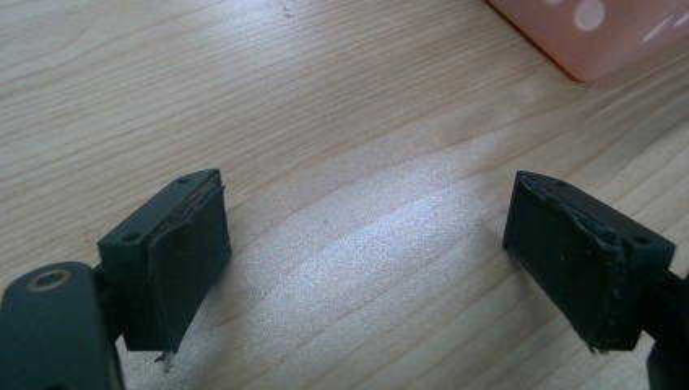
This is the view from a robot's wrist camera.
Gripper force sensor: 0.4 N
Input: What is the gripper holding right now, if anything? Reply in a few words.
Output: Nothing, it's open and empty.
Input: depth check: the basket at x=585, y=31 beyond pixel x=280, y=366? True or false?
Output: True.
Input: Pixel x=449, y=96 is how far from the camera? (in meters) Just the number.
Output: 0.127
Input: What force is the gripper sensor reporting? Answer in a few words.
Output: 0.4 N
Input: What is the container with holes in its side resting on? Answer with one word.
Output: Table
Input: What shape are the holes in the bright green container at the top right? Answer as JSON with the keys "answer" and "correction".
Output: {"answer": "rounded", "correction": "The container is pink or peach, not bright green."}
